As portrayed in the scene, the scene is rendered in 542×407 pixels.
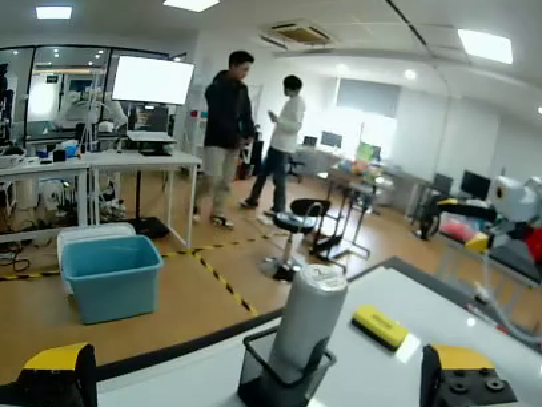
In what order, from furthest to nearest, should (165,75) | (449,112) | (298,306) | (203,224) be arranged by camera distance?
(449,112) > (203,224) > (165,75) > (298,306)

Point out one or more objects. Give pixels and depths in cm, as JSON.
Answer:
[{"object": "black holder", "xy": [281, 390], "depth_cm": 22.2}]

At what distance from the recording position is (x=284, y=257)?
2.162 meters

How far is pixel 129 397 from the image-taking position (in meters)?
0.246

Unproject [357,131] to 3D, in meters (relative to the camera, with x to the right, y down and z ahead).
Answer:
(1.672, -1.424, 5.180)

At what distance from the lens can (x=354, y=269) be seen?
8.304 ft

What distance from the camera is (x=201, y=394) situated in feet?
0.922

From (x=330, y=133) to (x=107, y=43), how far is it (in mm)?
4804

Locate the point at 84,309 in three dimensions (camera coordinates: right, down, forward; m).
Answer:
(-0.940, 0.515, 1.122)

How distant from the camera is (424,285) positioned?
0.673m

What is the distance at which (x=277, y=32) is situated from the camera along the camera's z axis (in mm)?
3810

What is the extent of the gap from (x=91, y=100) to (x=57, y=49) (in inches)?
129.20

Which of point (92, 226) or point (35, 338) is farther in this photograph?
point (92, 226)

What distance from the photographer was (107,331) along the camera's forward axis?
1179 mm

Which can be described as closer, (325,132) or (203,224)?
(203,224)

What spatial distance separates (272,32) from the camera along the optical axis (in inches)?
151.56

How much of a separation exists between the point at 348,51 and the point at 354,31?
2.777ft

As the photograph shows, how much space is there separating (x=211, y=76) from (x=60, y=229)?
146.96 inches
